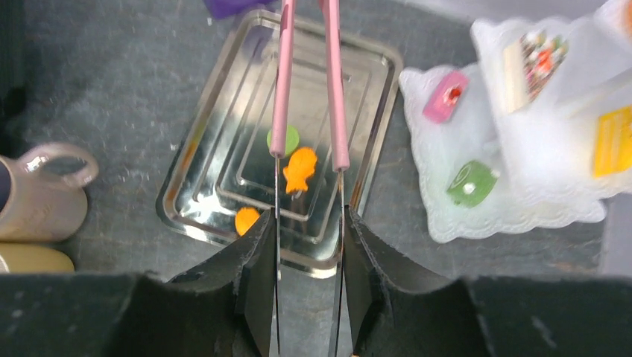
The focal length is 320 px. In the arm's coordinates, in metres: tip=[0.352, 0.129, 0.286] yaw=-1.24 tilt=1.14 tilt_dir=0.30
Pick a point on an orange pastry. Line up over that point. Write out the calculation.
Orange pastry: pixel (299, 171)
Going straight down, the gripper lands at: (300, 246)
Error right in the picture: about -0.003 m
Error up in the picture: about 0.095 m
Picture right, in the arm's axes = (cos(yaw), sin(yaw)) = (cos(-1.24), sin(-1.24)) = (0.325, -0.946)
Picture up, in the arm's axes = (-sin(yaw), cos(yaw)) = (0.946, 0.325)
Move = error right * picture right + error up * picture up = -0.003 * (0.325, -0.946) + 0.095 * (0.946, 0.325) = (0.089, 0.034) m
Goal = tip + move = (0.352, 0.129) + (0.089, 0.034) = (0.441, 0.163) m
Distance to move = sqrt(0.089^2 + 0.034^2) = 0.095 m
Already lined up (within 0.02 m)? 0.095 >= 0.02, so no
